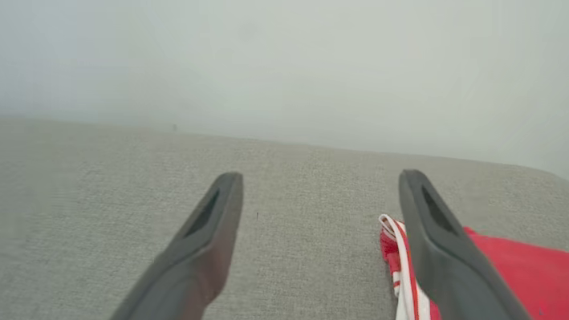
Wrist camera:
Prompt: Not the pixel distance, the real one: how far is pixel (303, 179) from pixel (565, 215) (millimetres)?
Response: 264 mm

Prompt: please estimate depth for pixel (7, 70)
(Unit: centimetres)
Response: 62.6 cm

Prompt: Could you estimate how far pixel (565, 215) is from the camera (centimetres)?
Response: 35.6 cm

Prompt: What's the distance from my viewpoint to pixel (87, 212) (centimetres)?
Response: 33.2 cm

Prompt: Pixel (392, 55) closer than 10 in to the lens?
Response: No

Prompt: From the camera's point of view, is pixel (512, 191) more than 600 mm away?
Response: No

